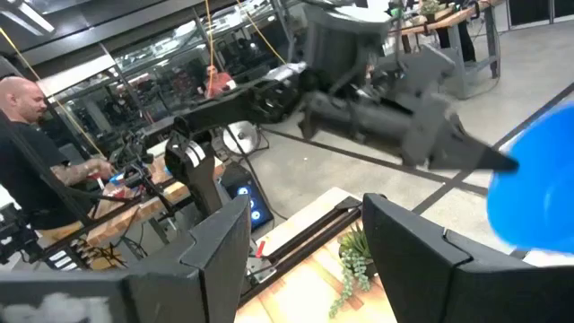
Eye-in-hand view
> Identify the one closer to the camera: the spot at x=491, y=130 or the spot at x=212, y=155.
The spot at x=212, y=155.
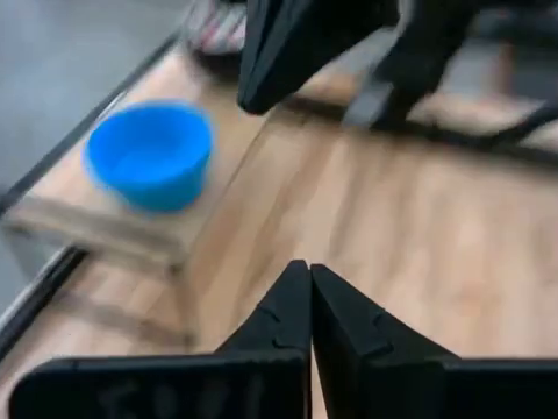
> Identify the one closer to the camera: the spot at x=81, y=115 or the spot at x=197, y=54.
The spot at x=197, y=54.
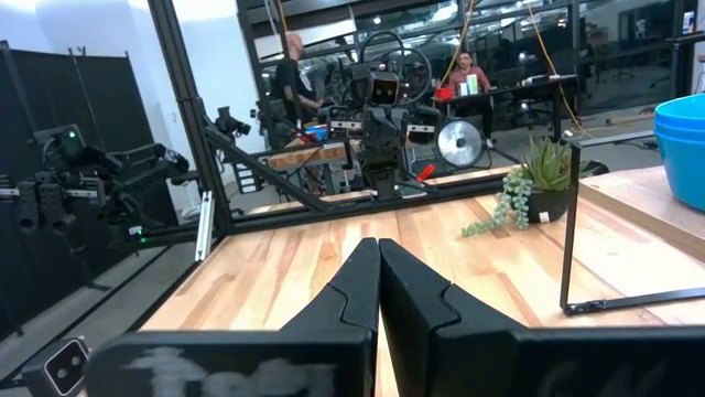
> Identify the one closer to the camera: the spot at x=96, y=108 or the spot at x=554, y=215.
The spot at x=554, y=215.
